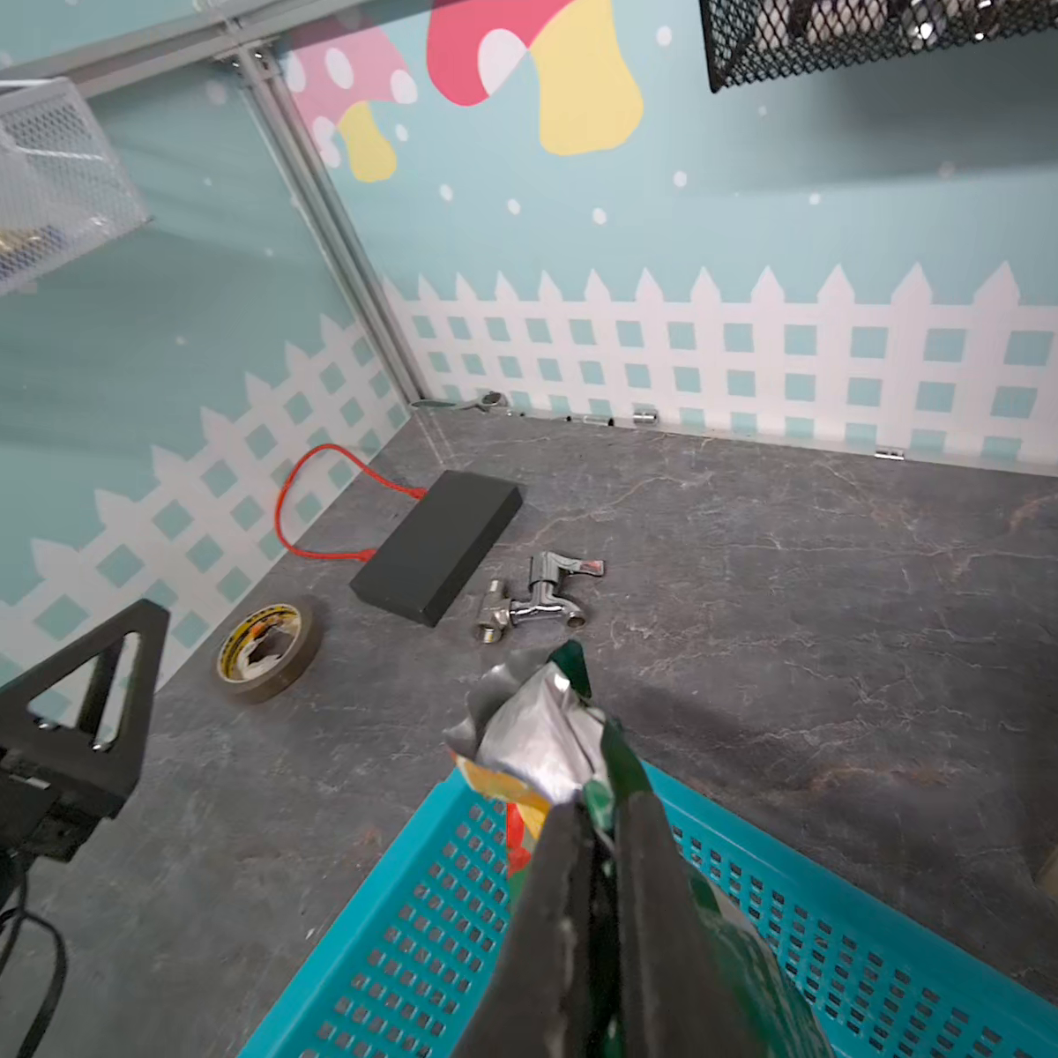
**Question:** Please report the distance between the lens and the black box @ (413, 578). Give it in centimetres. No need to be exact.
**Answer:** I'd say 56 centimetres.

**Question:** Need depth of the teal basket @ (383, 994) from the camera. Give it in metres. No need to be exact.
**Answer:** The depth is 0.30 metres.

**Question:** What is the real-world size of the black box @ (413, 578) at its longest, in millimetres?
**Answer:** I'd put the black box @ (413, 578) at 164 millimetres.

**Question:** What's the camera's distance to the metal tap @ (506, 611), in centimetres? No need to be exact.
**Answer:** The metal tap @ (506, 611) sits about 51 centimetres away.

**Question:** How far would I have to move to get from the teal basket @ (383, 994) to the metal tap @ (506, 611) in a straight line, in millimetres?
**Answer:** Around 261 millimetres.

